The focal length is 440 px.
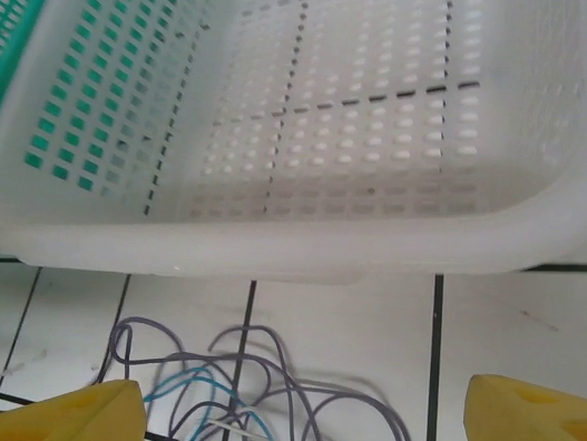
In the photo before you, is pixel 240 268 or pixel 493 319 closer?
pixel 240 268

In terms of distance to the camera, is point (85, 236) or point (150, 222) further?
point (150, 222)

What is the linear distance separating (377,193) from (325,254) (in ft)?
0.397

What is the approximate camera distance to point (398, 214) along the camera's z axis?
0.218 meters

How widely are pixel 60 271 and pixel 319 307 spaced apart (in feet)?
0.705

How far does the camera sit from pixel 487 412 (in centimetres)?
8.2

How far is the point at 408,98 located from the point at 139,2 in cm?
18.7

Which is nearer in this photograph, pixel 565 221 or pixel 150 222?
pixel 565 221

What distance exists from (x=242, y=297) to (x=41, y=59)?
0.557ft

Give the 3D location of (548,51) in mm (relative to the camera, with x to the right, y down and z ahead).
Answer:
(121, -80, 211)

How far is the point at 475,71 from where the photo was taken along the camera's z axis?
0.750ft

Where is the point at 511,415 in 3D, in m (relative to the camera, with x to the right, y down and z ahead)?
(0.037, 0.033, 0.073)

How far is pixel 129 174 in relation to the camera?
0.280m

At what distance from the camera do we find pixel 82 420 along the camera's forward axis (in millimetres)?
71

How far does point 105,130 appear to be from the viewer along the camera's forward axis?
266 mm

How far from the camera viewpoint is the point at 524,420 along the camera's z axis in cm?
7.0

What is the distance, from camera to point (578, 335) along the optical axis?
16.8cm
